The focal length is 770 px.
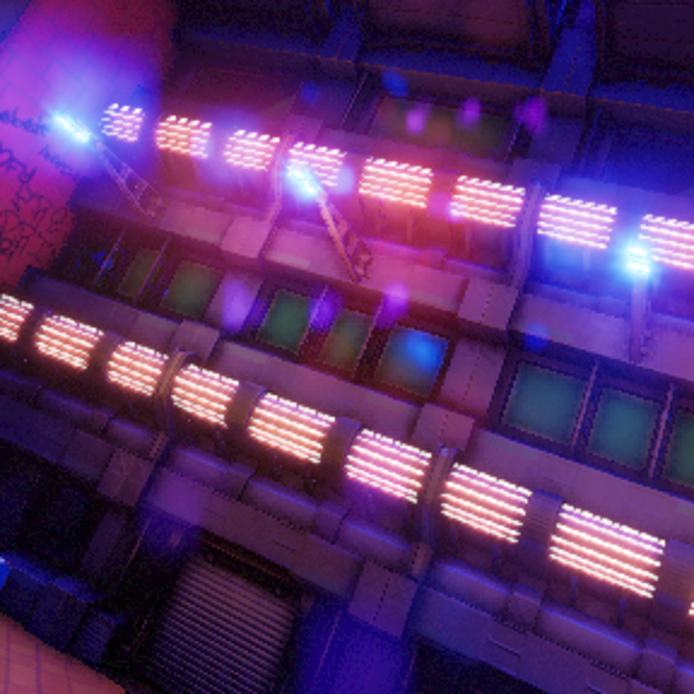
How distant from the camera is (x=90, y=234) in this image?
17.4 m

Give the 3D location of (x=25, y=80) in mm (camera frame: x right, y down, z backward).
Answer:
(-6290, -5311, -14942)

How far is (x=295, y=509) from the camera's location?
13.4 meters

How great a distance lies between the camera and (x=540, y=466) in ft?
39.1

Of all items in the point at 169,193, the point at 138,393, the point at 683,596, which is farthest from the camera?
the point at 169,193

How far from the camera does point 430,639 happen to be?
38.7 feet

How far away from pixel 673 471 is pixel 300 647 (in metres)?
6.22

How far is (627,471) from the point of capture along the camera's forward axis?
12.0 meters

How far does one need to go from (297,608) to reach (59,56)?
11.4 metres

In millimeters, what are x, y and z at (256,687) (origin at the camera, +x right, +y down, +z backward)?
(-1286, 4955, -13081)

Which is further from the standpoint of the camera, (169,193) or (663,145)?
(169,193)

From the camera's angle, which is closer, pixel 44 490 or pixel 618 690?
pixel 618 690

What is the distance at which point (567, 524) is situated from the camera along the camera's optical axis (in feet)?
36.2

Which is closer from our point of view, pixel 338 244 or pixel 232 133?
pixel 338 244

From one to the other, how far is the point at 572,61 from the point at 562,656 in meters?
9.86

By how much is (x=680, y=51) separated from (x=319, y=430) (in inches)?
351

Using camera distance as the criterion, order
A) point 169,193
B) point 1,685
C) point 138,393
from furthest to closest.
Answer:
1. point 169,193
2. point 138,393
3. point 1,685

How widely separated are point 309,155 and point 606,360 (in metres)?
6.63

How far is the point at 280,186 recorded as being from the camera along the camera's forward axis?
48.8 ft

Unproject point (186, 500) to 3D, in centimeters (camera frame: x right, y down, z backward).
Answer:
(-259, 236, -1381)

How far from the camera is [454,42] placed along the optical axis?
14.6 metres

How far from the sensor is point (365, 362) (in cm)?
1393

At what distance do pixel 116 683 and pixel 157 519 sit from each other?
237 centimetres
